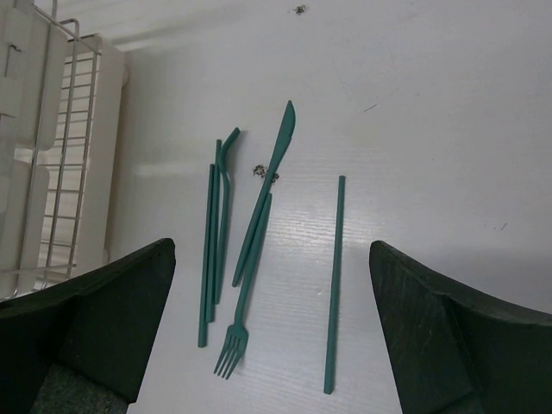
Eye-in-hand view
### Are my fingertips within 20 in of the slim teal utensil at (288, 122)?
yes

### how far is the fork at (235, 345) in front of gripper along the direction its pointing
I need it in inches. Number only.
1.0

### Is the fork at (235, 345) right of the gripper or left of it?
left

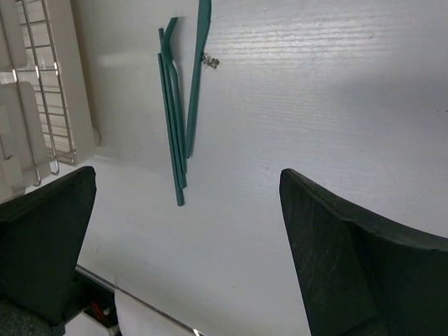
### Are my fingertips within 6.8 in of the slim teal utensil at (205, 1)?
no

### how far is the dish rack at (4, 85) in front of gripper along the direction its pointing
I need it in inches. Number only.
7.3

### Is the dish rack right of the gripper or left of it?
left

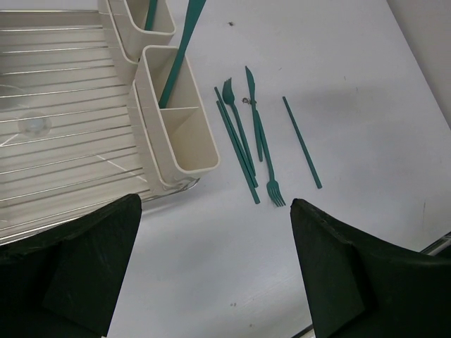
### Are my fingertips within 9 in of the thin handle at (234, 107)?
no

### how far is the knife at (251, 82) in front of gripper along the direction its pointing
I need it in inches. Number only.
14.8

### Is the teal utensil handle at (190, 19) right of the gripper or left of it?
left

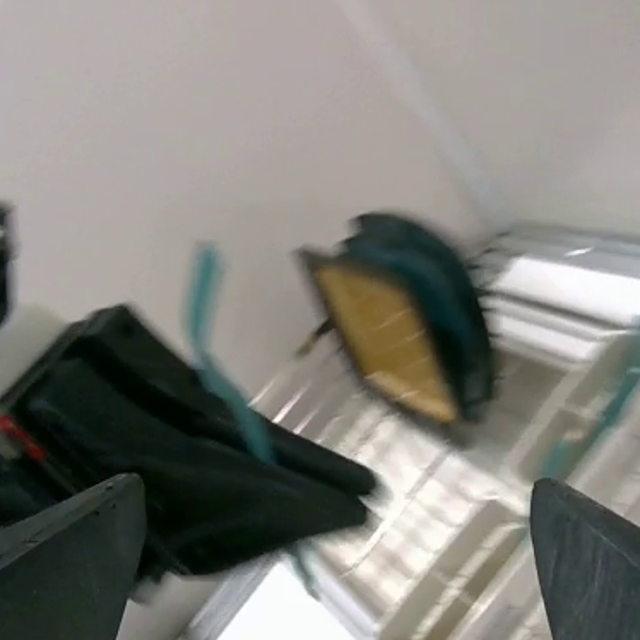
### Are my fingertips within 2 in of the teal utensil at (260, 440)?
no

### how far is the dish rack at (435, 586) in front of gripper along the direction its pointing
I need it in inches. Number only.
4.2

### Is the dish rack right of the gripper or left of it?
right

